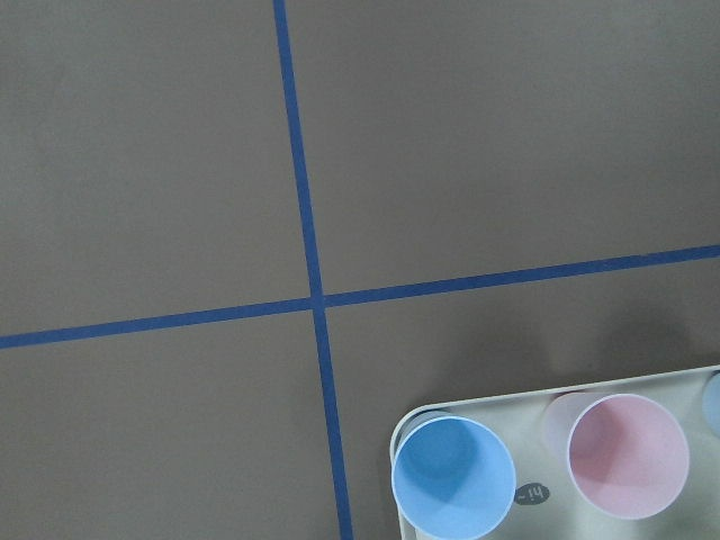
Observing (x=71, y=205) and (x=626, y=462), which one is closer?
(x=626, y=462)

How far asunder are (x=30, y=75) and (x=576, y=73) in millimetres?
444

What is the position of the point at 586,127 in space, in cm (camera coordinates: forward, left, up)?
(41.5, -17.9, 11.5)

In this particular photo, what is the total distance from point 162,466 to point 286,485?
0.320 feet

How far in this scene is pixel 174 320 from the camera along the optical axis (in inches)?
16.24

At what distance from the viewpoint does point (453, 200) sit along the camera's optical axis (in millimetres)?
414

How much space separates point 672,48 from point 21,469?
2.017 feet

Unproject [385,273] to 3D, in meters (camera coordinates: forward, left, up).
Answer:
(0.412, -0.019, -0.001)

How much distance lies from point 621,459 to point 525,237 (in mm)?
177

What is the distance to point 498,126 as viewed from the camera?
16.42 inches

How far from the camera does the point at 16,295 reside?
1.368 ft

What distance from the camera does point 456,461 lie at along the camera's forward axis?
39.7 centimetres

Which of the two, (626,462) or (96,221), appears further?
(96,221)

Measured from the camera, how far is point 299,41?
425 mm

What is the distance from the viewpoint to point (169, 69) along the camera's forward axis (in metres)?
0.426

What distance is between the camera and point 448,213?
1.357 ft

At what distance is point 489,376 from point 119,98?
371 mm

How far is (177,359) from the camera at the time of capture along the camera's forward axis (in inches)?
16.18

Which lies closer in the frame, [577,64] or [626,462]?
[626,462]

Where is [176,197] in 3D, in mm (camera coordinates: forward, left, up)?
(419, 148, 61)

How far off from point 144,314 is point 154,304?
0.011m
